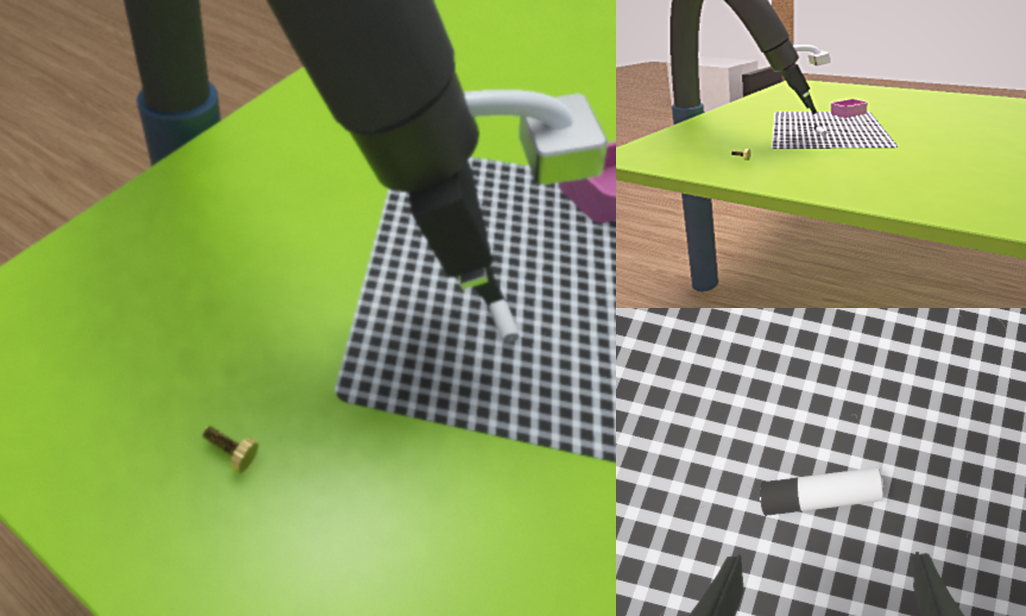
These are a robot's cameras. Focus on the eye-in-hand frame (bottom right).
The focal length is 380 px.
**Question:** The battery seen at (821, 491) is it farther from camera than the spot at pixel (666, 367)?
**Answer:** No.

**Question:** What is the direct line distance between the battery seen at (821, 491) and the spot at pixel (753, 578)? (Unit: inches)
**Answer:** It's about 1.9 in.

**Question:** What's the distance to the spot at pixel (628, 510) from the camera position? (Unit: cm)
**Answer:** Close to 17.7 cm.

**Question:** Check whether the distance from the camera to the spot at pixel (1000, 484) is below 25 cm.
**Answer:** Yes.

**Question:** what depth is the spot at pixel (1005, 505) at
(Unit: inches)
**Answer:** That's 6.5 in.

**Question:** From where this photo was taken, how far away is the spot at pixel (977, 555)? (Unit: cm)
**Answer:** Somewhere near 16.3 cm.

